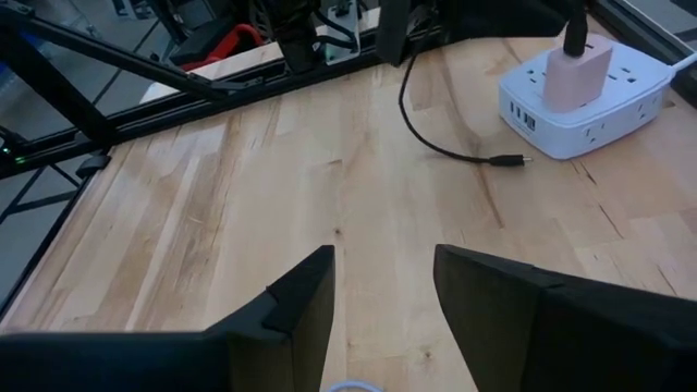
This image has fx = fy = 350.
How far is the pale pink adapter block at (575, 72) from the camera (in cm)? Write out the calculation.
Real size ≈ 4.5 cm
Opposite edges: (547, 68), (605, 78)
Size in pixels = √((605 - 547)² + (78 - 68)²) = 59 px
Distance = focal length · real size / size in pixels = 350 · 4.5 / 59 = 26.7 cm
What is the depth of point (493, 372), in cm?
7.3
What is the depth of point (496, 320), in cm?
7.1
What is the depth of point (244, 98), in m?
0.529
